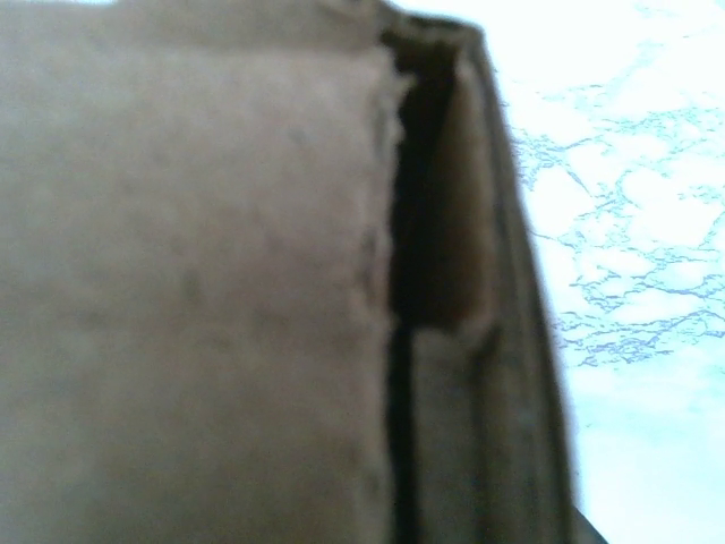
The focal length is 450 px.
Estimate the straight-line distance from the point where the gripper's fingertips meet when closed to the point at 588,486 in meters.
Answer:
0.116

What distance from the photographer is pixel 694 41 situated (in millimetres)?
239

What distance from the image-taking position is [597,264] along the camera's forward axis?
0.193 meters

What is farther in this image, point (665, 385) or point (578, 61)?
point (578, 61)

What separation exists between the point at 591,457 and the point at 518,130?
14.6 centimetres

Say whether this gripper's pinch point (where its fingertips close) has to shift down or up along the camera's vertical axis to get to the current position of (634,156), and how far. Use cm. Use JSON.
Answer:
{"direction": "up", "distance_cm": 9.3}

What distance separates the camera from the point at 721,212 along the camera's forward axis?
0.670ft

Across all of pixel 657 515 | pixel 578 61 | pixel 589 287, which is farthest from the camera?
pixel 578 61

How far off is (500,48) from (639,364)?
0.168m

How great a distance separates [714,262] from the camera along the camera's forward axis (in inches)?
7.70

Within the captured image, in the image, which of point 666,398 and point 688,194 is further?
point 688,194

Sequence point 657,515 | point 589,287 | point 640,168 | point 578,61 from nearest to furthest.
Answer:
point 657,515 < point 589,287 < point 640,168 < point 578,61

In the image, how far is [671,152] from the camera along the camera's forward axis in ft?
0.703

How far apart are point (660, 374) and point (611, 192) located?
83 millimetres

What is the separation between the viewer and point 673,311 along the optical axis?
187 millimetres

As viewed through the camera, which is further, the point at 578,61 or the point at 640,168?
the point at 578,61

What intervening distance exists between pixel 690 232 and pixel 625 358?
0.071m

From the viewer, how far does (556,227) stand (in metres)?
0.198

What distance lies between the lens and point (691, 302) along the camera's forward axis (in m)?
0.189

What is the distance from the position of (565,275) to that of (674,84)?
0.129 m

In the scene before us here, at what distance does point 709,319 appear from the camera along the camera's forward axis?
0.187 meters

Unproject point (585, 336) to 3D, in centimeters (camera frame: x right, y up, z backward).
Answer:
(9.1, -2.5, -18.2)

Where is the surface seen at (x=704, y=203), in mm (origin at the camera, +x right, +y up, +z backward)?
(159, 34, -205)

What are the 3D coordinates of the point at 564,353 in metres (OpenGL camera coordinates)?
(0.081, -0.031, -0.178)

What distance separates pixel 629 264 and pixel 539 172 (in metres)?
0.056

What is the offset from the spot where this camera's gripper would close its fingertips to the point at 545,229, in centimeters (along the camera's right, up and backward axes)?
(8.1, 5.7, -10.4)
